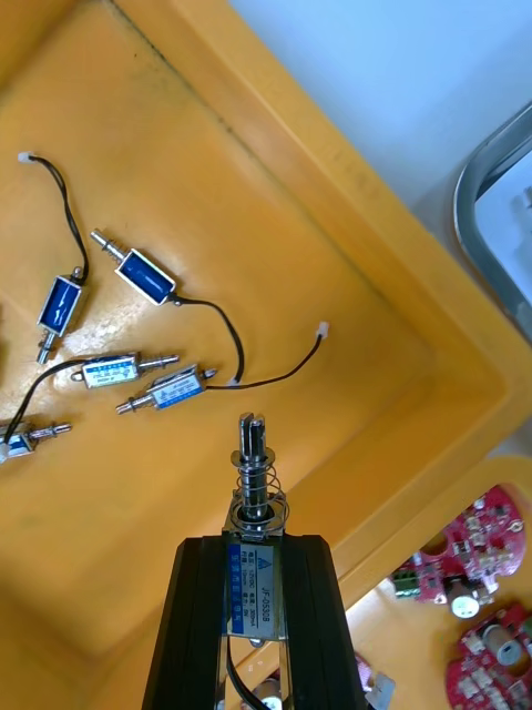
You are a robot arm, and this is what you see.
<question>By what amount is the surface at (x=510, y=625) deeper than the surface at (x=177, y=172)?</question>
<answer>by 5.2 centimeters</answer>
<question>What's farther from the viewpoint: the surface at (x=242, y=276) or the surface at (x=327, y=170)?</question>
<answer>The more distant is the surface at (x=242, y=276).</answer>
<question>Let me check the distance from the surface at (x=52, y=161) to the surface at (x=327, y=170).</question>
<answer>Looks like 15.0 centimeters.</answer>
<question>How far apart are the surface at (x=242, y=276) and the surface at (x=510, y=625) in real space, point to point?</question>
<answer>About 28.5 centimeters.</answer>
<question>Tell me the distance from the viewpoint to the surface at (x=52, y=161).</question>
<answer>Depth: 22.8 centimeters.</answer>
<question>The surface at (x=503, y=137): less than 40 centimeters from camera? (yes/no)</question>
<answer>Yes.</answer>
